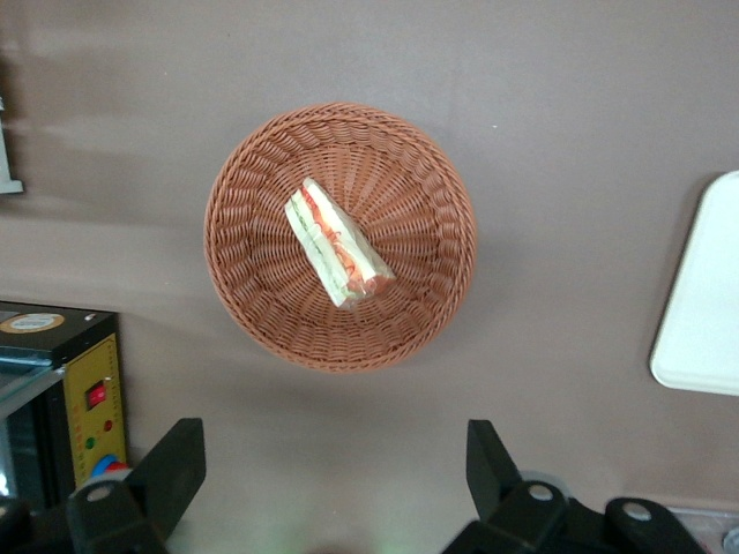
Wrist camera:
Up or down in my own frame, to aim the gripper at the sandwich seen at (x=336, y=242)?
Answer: Up
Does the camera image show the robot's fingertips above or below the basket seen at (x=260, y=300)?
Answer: Below
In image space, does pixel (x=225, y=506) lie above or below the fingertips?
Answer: Below
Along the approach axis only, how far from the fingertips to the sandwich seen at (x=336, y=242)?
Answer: 28.4 cm
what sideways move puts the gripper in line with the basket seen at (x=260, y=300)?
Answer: 12.0 cm to the left
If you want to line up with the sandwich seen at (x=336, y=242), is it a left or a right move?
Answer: Left
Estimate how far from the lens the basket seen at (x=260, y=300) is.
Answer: 53.4 cm
